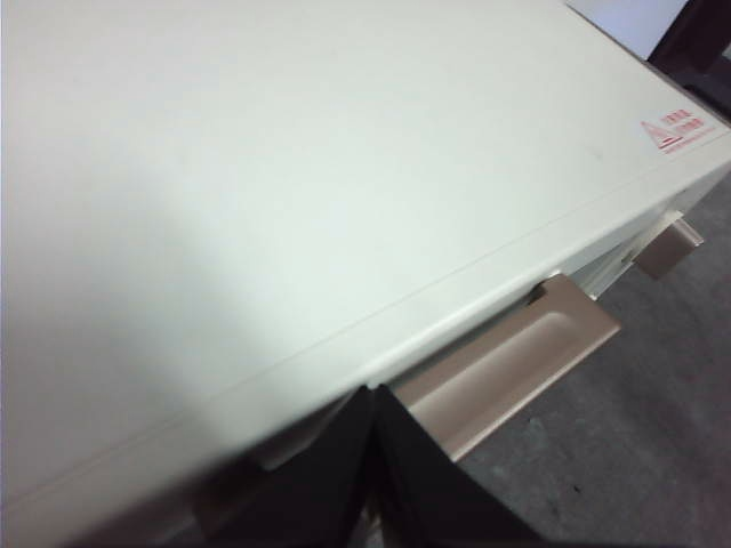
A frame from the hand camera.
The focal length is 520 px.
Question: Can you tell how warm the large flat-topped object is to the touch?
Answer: No, I can't tell its temperature from the photo.

Question: Find the depth of the spot near (514, 361).
Answer: The image puts the spot near (514, 361) at a depth of 15.1 cm.

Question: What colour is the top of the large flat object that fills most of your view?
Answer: Its top is white.

Question: The spot at (546, 119) vs the spot at (444, 273), which is nearer the lens?
Answer: Between the spot at (546, 119) and the spot at (444, 273), the one closer to the camera is the spot at (444, 273).

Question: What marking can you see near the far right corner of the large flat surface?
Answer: There is a printed warning-style marking with a triangle and some text beside it.

Question: is the spot at (142, 348) behind the spot at (350, 80) depth-wise
Answer: No

Question: Depth of the spot at (573, 175) from the viewer?
Answer: The distance between the lens and the spot at (573, 175) is 19.0 cm.

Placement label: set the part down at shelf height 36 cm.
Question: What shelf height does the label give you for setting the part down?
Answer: The label gives a shelf height of 36 cm.

